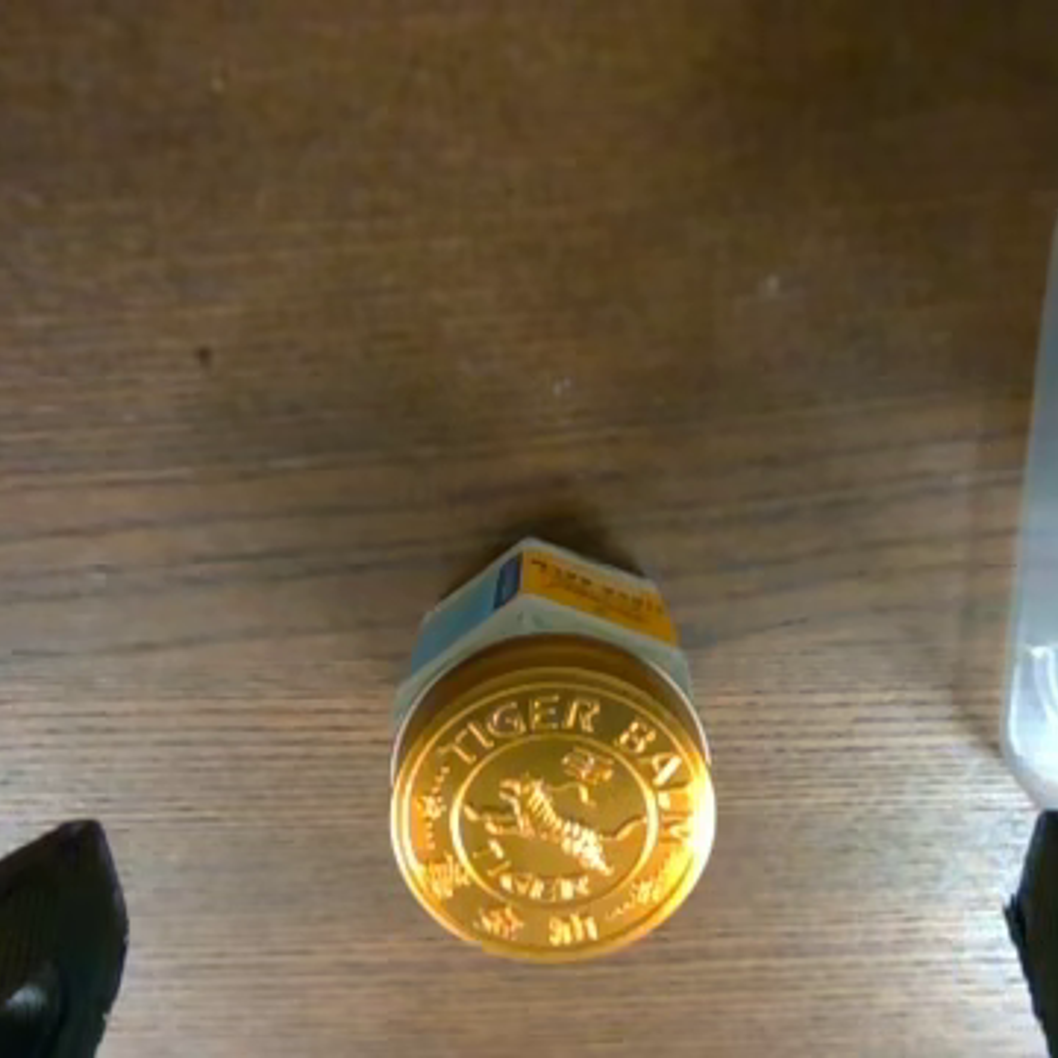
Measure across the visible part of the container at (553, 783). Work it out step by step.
True size ≈ 3.6 cm
Edge pixels: (395, 750), (706, 750)
Size in pixels = 706 − 395 = 311 px
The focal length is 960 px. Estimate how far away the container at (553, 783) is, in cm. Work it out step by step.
Depth = focal length × true size ÷ size in pixels = 960 × 3.6 ÷ 311 = 11.1 cm
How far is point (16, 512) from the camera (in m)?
0.15
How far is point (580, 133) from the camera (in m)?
0.14
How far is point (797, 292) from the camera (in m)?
0.15
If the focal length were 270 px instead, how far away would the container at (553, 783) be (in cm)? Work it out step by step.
Depth = focal length × true size ÷ size in pixels = 270 × 3.6 ÷ 311 = 3.1 cm
